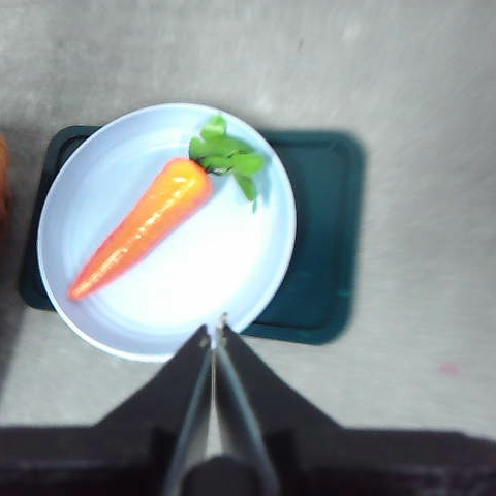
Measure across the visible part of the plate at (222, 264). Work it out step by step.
Real size ≈ 19.6 cm
Edges: (41, 277), (288, 183)
Size in the image = sqrt((288 - 41)^2 + (277 - 183)^2) = 264 px
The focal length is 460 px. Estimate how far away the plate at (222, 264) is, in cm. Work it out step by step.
Distance = focal length * real size / size in the image = 460 * 19.6 / 264 = 34.2 cm
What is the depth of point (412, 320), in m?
0.32
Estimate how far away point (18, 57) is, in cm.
44.5
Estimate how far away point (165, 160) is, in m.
0.38
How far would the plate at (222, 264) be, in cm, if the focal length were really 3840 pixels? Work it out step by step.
Distance = focal length * real size / size in the image = 3840 * 19.6 / 264 = 285.1 cm
